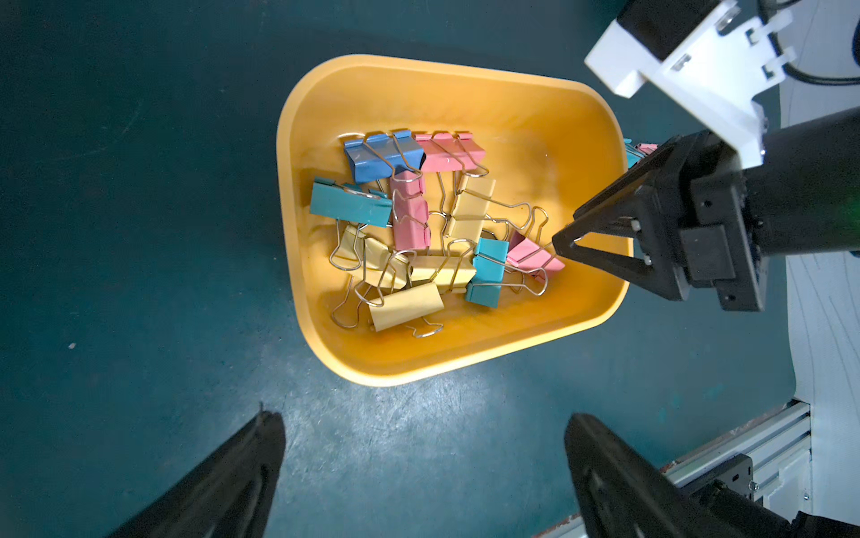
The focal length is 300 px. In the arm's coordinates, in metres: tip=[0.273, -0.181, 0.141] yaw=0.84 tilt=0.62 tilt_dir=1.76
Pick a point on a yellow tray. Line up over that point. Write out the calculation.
Yellow tray: pixel (542, 124)
Where the gripper would land: (374, 365)
Offset right in the picture ≈ 0.148 m
Offset up in the picture ≈ 0.157 m
Picture right, in the arm's axes = (cos(yaw), sin(yaw)) = (cos(0.84), sin(0.84)) = (0.667, 0.745)
Picture up, in the arm's axes = (-sin(yaw), cos(yaw)) = (-0.745, 0.667)
Move = offset right × picture right + offset up × picture up = 0.148 × (0.667, 0.745) + 0.157 × (-0.745, 0.667) = (-0.018, 0.215) m
New position = tip + move = (0.273, -0.181) + (-0.018, 0.215) = (0.255, 0.034) m
Length of the move = √((-0.018)² + 0.215²) = 0.216 m
Lined up already (within 0.02 m)? 0.216 ≥ 0.02, so no
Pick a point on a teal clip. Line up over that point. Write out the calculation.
Teal clip: pixel (341, 202)
Where the gripper would land: (374, 365)
Offset right in the picture ≈ -0.012 m
Offset up in the picture ≈ 0.086 m
Picture right, in the arm's axes = (cos(yaw), sin(yaw)) = (cos(0.84), sin(0.84)) = (0.667, 0.745)
Picture up, in the arm's axes = (-sin(yaw), cos(yaw)) = (-0.745, 0.667)
Move = offset right × picture right + offset up × picture up = -0.012 × (0.667, 0.745) + 0.086 × (-0.745, 0.667) = (-0.072, 0.048) m
New position = tip + move = (0.273, -0.181) + (-0.072, 0.048) = (0.201, -0.133) m
Length of the move = √((-0.072)² + 0.048²) = 0.087 m
Lined up already (within 0.02 m)? 0.087 ≥ 0.02, so no
